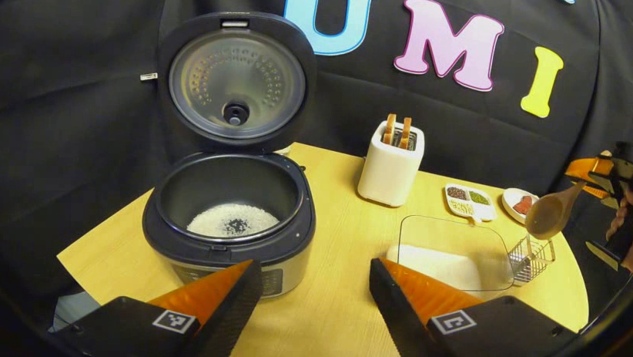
[INFO] lens-to-spot at pixel (271, 43) distance (inches): 10
[INFO] the white toaster @ (391, 164) depth (from camera) (inches): 20
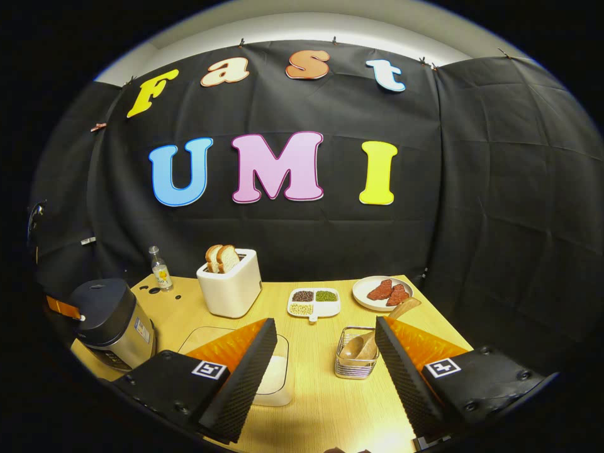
[INFO] lens-to-spot at pixel (358, 165) distance (inches): 31
[INFO] the holder @ (355, 362) depth (from camera) (inches): 10
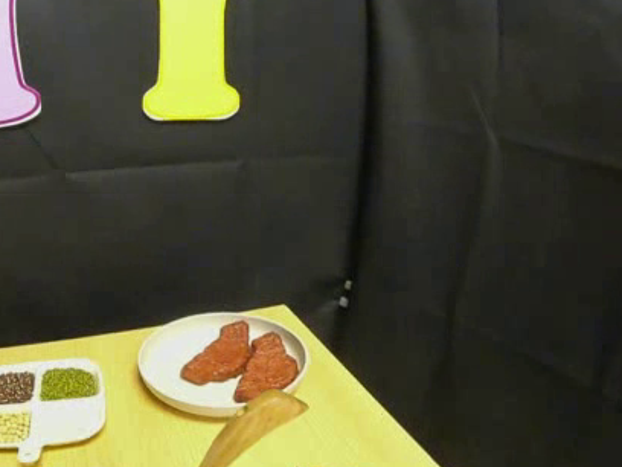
[INFO] lens-to-wooden spoon @ (224, 454) distance (inches): 10
[INFO] the spot at pixel (267, 99) depth (from camera) (inches): 33
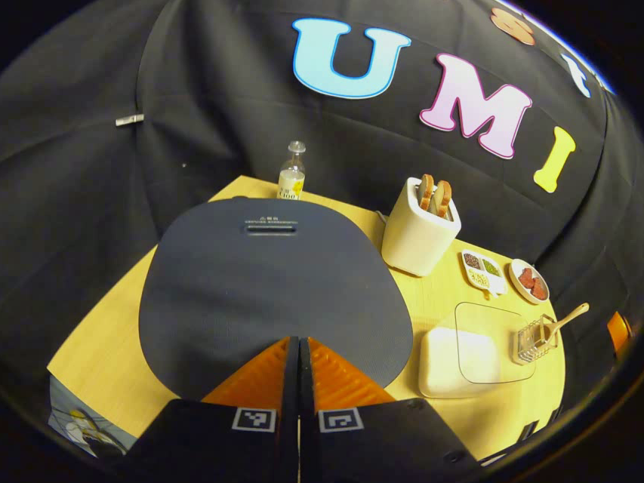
[INFO] lens-to-cooker @ (274, 287) distance (inches): 7
[INFO] the spot at pixel (355, 382) depth (from camera) (inches): 4
